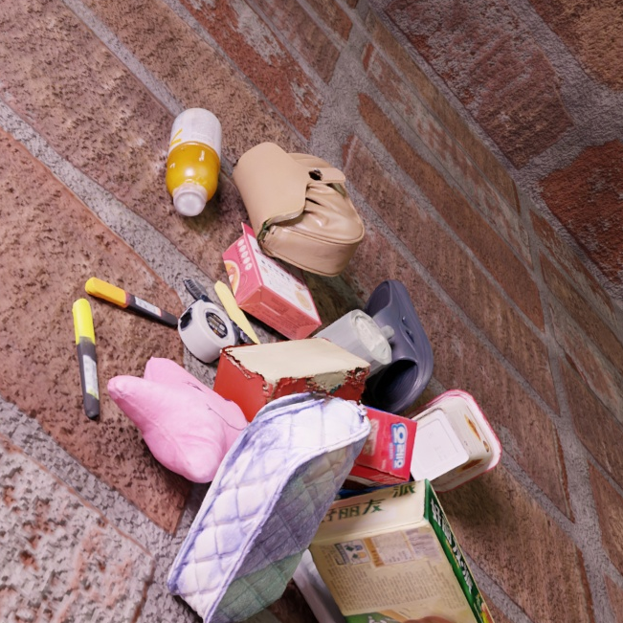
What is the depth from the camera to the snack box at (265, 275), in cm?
110.7
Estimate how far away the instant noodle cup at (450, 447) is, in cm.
113.1
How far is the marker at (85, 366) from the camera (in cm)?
79.7
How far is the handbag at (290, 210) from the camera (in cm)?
113.8
